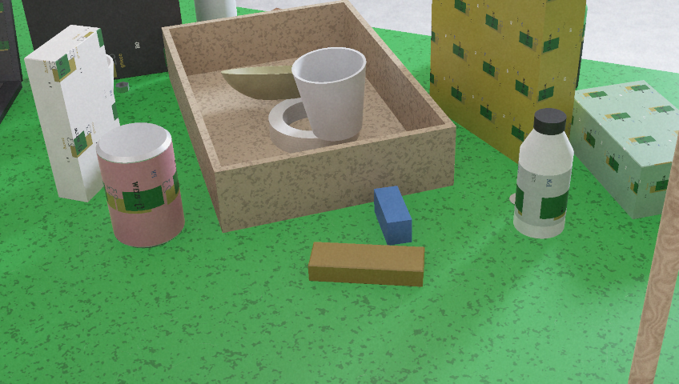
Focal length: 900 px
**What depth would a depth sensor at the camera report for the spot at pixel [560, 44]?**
94.3cm.

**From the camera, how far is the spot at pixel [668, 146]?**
93.1cm.

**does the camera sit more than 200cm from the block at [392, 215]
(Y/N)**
N.

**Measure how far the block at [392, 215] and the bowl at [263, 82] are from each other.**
25.1cm.

